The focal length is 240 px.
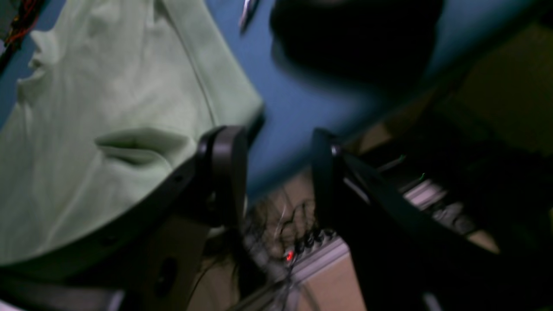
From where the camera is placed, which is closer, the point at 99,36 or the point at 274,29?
the point at 274,29

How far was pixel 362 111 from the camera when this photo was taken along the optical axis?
0.152m

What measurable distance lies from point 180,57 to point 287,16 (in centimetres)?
11.4

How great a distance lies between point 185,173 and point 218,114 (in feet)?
0.353

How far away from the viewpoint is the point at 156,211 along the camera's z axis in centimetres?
6.4

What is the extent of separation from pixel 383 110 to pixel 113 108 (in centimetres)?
24.5

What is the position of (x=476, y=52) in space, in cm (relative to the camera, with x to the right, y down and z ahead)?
(11.2, -5.8, 13.2)

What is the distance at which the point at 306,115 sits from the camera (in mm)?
165

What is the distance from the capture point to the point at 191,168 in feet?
0.276

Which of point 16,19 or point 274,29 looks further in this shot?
point 16,19

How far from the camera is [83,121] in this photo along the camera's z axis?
253 millimetres

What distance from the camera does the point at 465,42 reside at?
0.433 ft

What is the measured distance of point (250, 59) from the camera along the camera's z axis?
191 mm

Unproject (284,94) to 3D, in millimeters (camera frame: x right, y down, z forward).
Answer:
(5, -45, 175)

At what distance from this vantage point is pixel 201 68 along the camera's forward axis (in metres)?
0.199

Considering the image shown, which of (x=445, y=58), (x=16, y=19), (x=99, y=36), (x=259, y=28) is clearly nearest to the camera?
(x=445, y=58)

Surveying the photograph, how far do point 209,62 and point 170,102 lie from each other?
0.051m

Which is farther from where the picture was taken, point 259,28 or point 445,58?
point 259,28

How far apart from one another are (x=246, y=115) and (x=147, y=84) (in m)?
0.122

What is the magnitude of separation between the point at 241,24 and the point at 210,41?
30mm

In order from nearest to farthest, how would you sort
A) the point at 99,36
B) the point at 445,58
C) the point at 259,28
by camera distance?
the point at 445,58, the point at 259,28, the point at 99,36

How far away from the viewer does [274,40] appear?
0.184 m

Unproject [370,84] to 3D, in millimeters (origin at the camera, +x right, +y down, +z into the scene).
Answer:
(60, -46, 152)
